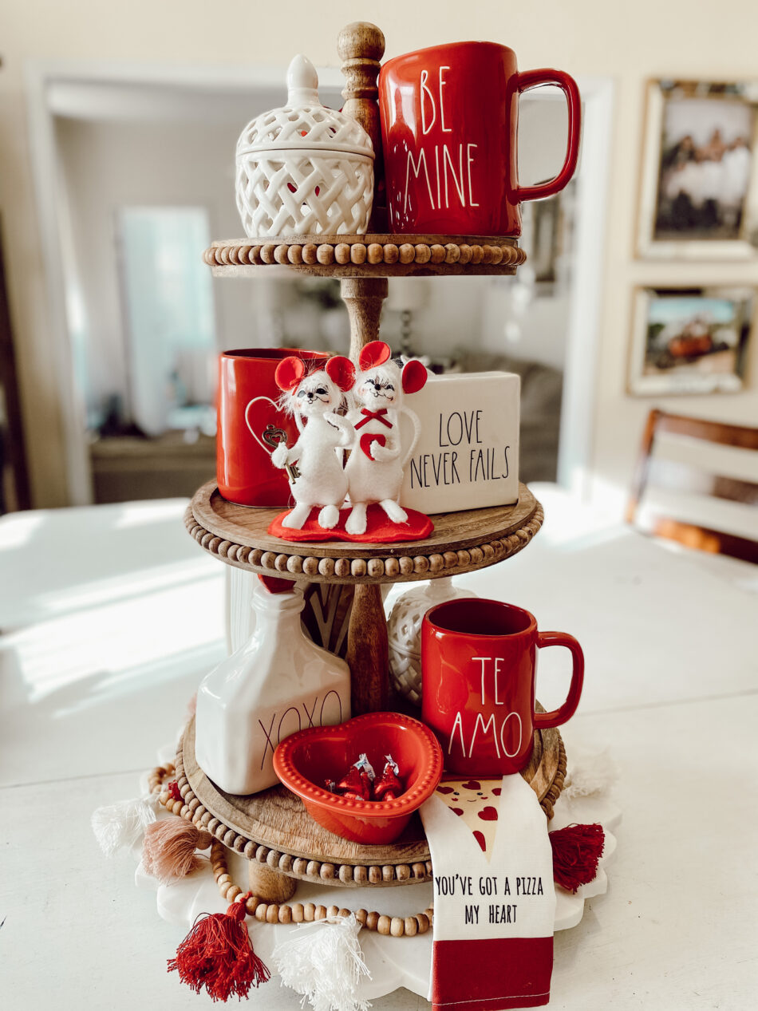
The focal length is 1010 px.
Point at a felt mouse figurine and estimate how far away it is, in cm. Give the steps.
Location: (379, 434)
Edges: (363, 533), (387, 345)
Apparent size = sqrt((387 - 363)**2 + (533 - 345)**2) = 190 px
Real size ~ 11.8 cm
Depth = focal length * real size / apparent size = 1010 * 11.8 / 190 = 62.7 cm
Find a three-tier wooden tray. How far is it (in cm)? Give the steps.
Location: (353, 562)
Edges: (329, 878), (377, 29)
Apparent size = sqrt((377 - 329)**2 + (878 - 29)**2) = 850 px
Real size ~ 53.6 cm
Depth = focal length * real size / apparent size = 1010 * 53.6 / 850 = 63.7 cm
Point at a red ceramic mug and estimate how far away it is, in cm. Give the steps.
Location: (462, 140)
Edges: (452, 233), (472, 42)
Apparent size = sqrt((472 - 452)**2 + (233 - 42)**2) = 192 px
Real size ~ 12.0 cm
Depth = focal length * real size / apparent size = 1010 * 12.0 / 192 = 63.1 cm
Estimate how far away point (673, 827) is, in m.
0.765
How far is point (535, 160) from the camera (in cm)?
69.1
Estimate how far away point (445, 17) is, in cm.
74.8
